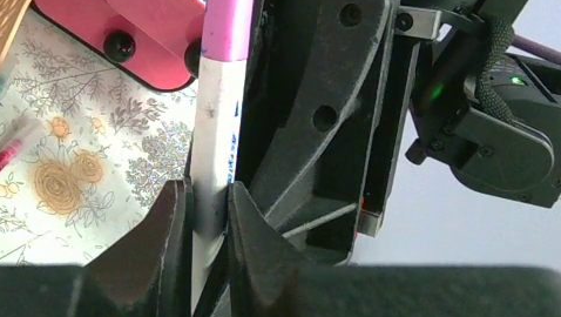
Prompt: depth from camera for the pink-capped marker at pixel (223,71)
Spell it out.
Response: thirteen centimetres

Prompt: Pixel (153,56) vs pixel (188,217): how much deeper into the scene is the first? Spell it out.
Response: thirty-seven centimetres

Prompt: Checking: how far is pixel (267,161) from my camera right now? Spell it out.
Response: sixteen centimetres

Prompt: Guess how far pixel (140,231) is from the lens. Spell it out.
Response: ten centimetres

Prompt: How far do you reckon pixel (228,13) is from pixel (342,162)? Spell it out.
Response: eight centimetres

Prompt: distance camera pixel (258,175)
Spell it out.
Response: sixteen centimetres

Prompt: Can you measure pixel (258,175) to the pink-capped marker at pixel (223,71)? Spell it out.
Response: four centimetres

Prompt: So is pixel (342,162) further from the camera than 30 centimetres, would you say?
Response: no

